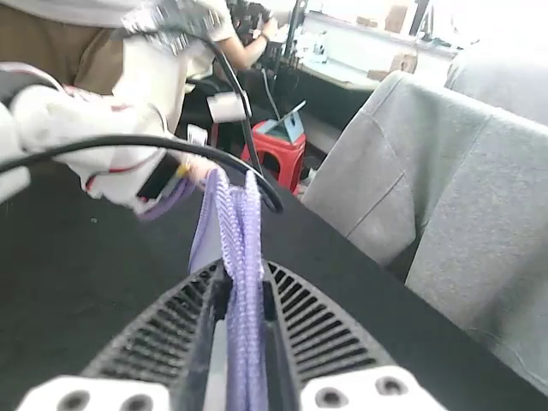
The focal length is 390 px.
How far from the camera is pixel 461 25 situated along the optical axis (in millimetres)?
2133

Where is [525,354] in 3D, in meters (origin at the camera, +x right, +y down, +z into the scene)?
(0.394, 0.235, 0.594)

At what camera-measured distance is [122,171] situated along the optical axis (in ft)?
1.011

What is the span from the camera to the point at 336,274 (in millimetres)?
529

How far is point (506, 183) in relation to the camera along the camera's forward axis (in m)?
0.589

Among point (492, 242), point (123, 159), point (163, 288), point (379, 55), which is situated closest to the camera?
point (123, 159)

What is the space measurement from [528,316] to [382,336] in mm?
307

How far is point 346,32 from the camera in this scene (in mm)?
2554

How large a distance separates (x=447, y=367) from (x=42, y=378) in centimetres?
39.9

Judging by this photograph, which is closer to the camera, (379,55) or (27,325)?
(27,325)

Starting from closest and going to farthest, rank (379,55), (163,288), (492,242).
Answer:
(163,288) < (492,242) < (379,55)

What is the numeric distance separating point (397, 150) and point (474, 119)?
0.446 ft

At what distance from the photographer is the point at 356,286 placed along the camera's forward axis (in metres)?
0.516

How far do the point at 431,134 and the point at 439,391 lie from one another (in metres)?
0.405

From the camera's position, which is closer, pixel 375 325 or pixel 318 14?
pixel 375 325

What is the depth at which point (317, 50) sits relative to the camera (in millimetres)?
2462

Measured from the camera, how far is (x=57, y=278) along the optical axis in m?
0.420

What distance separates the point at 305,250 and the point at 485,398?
0.887 ft

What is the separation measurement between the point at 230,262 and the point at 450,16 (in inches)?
98.21

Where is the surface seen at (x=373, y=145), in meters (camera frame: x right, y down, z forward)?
(0.196, -0.105, 0.726)

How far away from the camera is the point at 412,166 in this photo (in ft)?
2.227

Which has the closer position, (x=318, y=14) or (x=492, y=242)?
(x=492, y=242)

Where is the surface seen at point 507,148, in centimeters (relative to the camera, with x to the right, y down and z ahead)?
(35.5, -7.8, 58.0)
